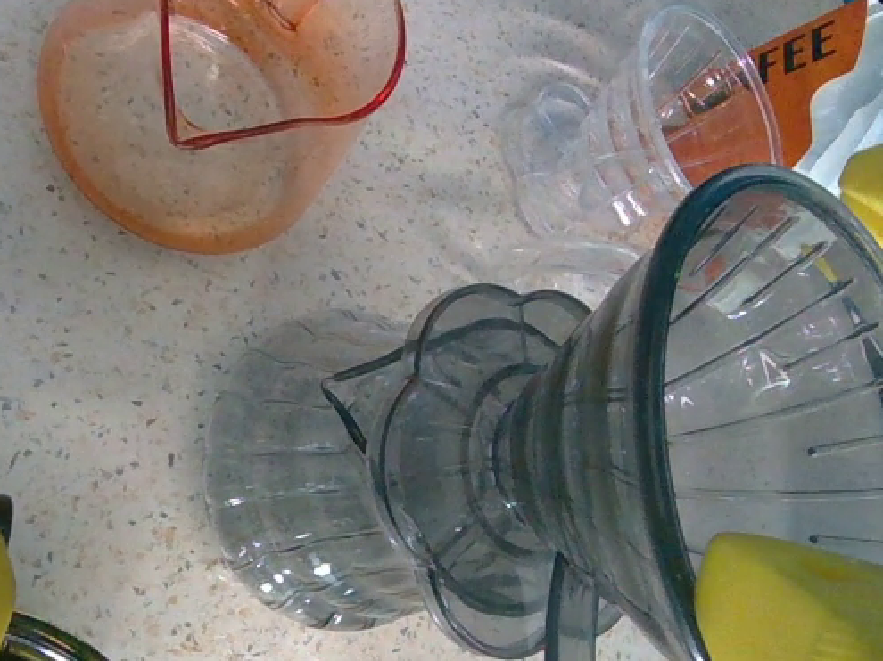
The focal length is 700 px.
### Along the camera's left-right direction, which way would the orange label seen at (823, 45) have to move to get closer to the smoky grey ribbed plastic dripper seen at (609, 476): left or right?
left

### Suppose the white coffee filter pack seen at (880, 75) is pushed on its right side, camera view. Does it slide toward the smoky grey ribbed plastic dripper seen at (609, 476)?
yes

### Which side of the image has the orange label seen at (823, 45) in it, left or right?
right

